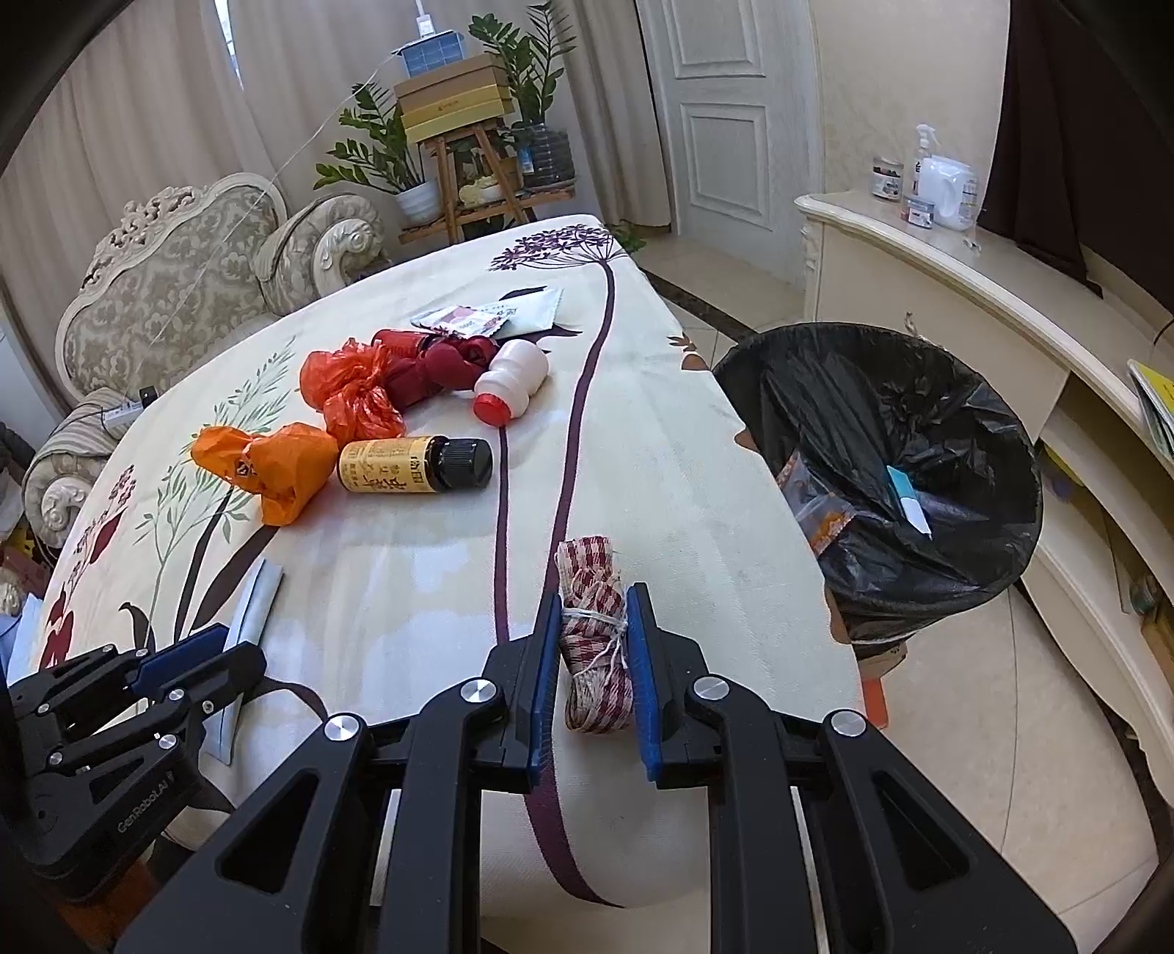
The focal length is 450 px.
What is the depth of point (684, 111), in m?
1.41
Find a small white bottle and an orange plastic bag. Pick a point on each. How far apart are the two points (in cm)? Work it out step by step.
Small white bottle: at (519, 369), depth ~ 19.6 cm
Orange plastic bag: at (340, 382), depth ~ 20.1 cm
Difference across the image ~ 9.8 cm
Depth difference = 20.1 - 19.6 = 0.5 cm
Straight-line distance = sqrt(difference across the image**2 + depth difference**2) = sqrt(9.8**2 + 0.5**2) = 9.8 cm
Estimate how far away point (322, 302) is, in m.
0.42
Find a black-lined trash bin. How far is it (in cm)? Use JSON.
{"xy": [845, 402], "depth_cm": 34.3}
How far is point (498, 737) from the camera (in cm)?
7.0
